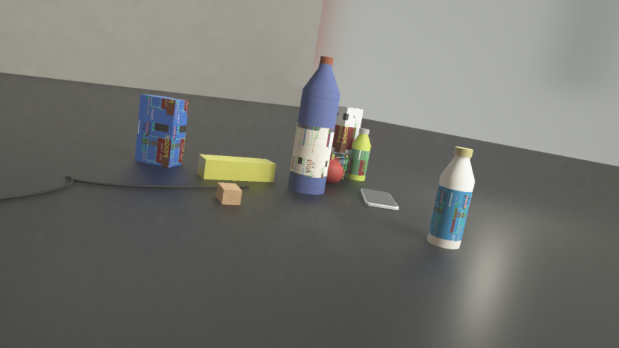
How far off is the block at x=229, y=193 from whoever took this picture? It's about 32.5 in away.
Guess how far the bottle at x=359, y=156 is from the lens. 50.4 in or so.
I'd like to know which is nearer the camera: the phone at x=378, y=199 or the spot at pixel x=439, y=193. The spot at pixel x=439, y=193 is nearer the lens.
The spot at pixel x=164, y=333 — depth? Roughly 15.5 in from the viewpoint.
The spot at pixel x=337, y=149 vs the spot at pixel x=239, y=177: how much deeper into the scene is the first? About 10.6 in further away.
Estimate the camera's range to the spot at pixel x=240, y=152. About 57.0 in.
Any idea how far the block at x=229, y=193 is from the bottle at x=359, y=156? That's roughly 21.6 in.
